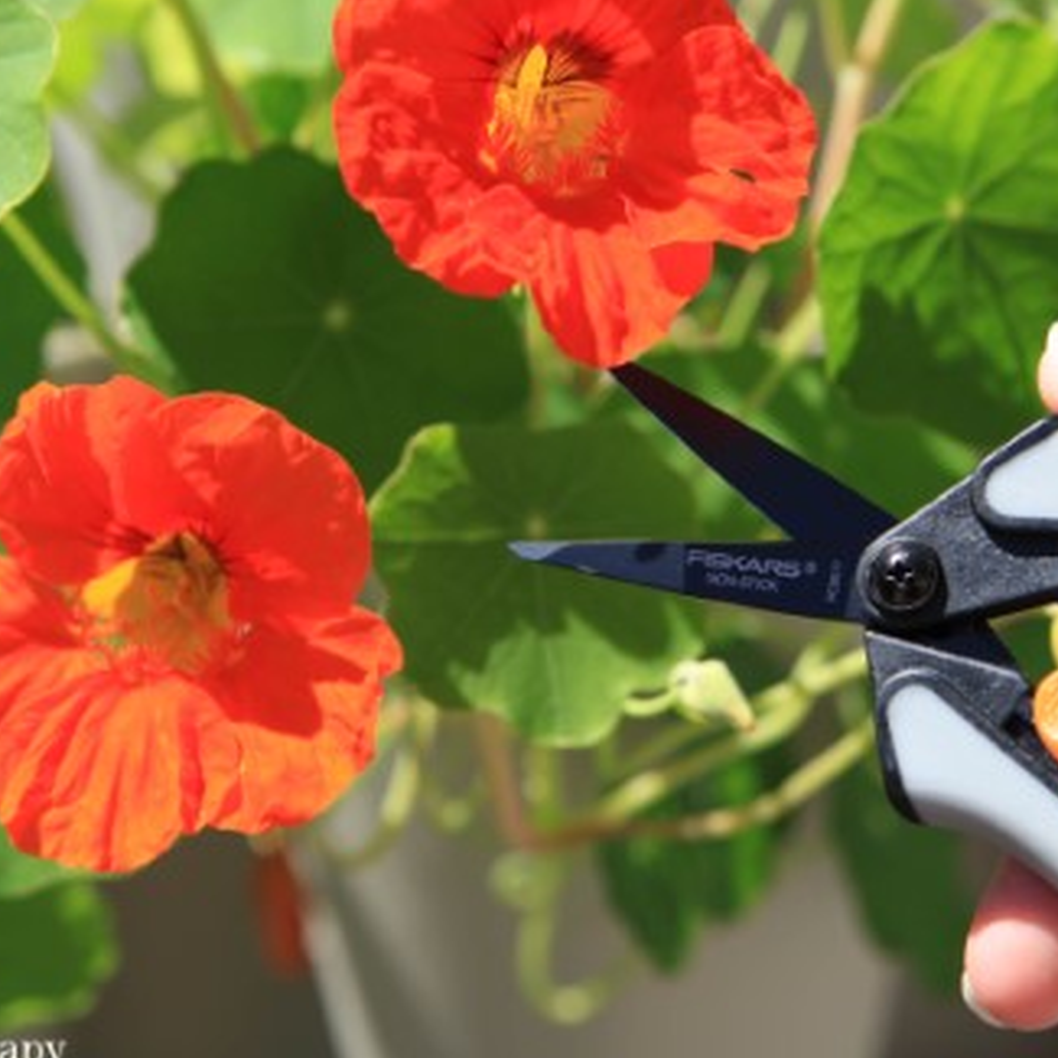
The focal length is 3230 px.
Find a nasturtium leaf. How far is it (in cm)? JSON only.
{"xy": [988, 229], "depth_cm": 42.0}
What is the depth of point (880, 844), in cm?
49.9
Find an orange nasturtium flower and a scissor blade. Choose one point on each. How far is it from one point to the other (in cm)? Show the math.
Orange nasturtium flower: pixel (138, 633), depth ≈ 37.9 cm
Scissor blade: pixel (717, 571), depth ≈ 37.7 cm
Difference across the image ≈ 6.8 cm
Depth difference = 37.9 − 37.7 = 0.2 cm
Straight-line distance = √(difference across the image² + depth difference²) = √(6.8² + 0.2²) = 6.8 cm
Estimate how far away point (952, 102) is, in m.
0.411
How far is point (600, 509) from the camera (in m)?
0.409
